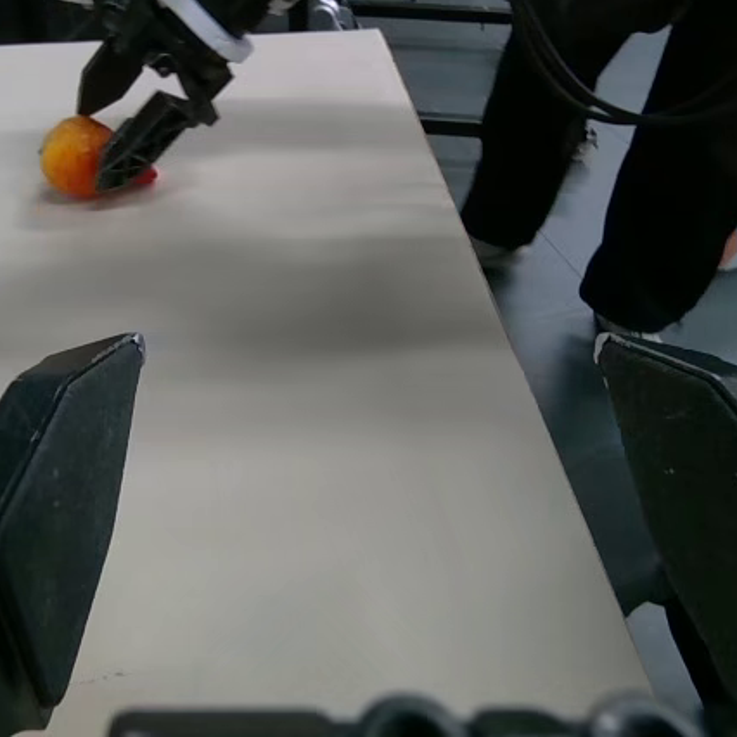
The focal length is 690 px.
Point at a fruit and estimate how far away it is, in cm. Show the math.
Pixel: (73, 158)
Edge pixels: (64, 196), (82, 117)
Size in pixels = √((82 − 64)² + (196 − 117)²) = 81 px
Physical size ≈ 4.9 cm
Distance from the camera = focal length × physical size / size in pixels = 690 × 4.9 / 81 = 41.7 cm
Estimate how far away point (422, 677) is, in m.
0.218
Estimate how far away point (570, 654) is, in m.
0.222
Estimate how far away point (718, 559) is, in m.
0.072
